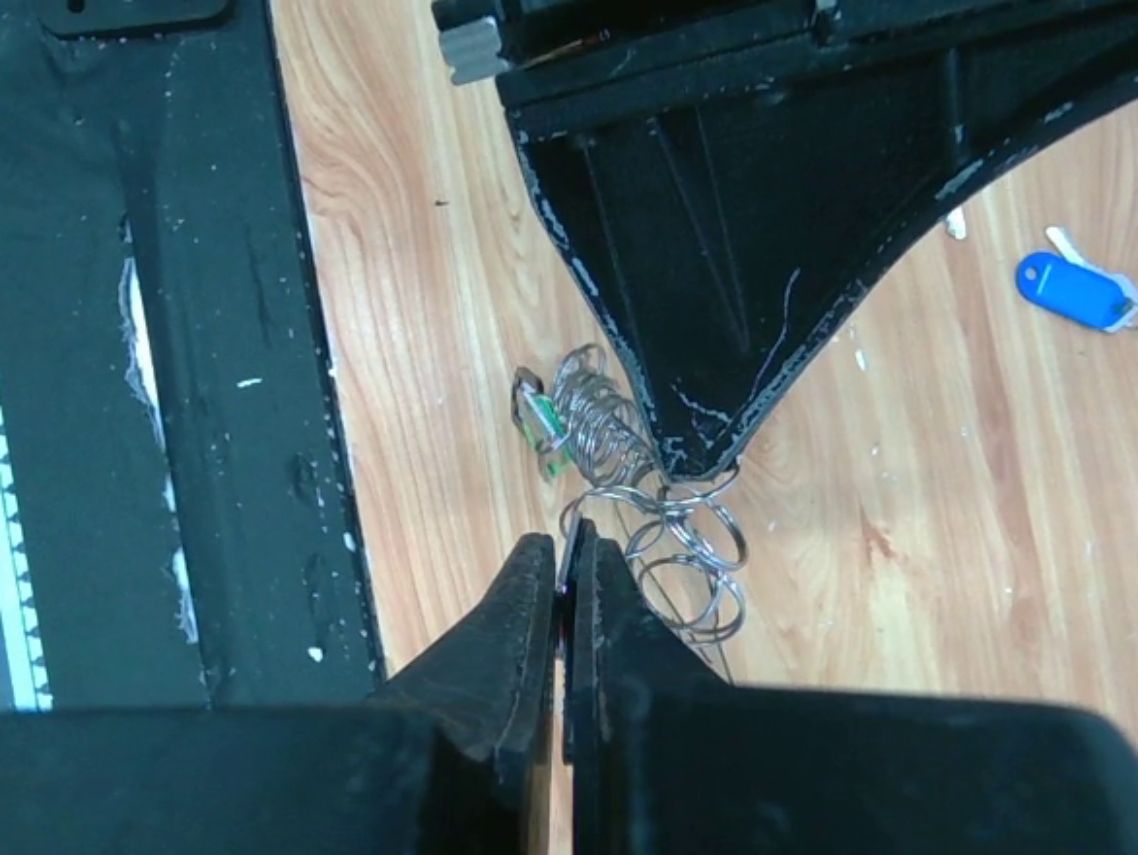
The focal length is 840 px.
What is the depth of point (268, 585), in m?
0.313
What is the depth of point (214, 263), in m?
0.316
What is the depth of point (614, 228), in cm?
14.0
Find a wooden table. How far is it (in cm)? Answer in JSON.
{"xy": [952, 585], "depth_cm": 34.5}
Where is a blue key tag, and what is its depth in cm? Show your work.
Location: (1076, 290)
Endpoints: (1030, 253), (1127, 328)
Apparent size = sqrt((1127 - 1030)^2 + (328 - 253)^2) = 123 px
Real size ≈ 5.3 cm
Distance = focal length * real size / apparent size = 840 * 5.3 / 123 = 36.2 cm
